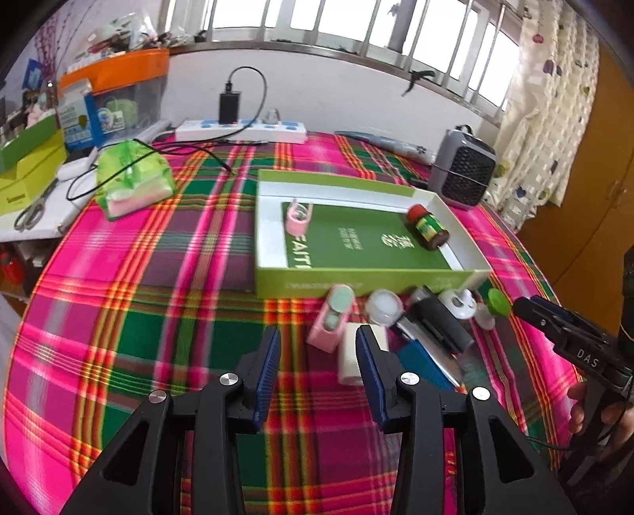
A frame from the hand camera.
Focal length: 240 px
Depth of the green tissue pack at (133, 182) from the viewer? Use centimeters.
Approximately 19.5 cm

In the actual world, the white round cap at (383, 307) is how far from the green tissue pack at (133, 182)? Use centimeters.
Approximately 27.5 cm

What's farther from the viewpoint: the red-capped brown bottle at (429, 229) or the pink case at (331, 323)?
The red-capped brown bottle

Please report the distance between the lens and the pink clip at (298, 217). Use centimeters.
Approximately 23.7 cm

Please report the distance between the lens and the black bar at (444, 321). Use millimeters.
Approximately 172 mm

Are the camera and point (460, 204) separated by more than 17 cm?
Yes

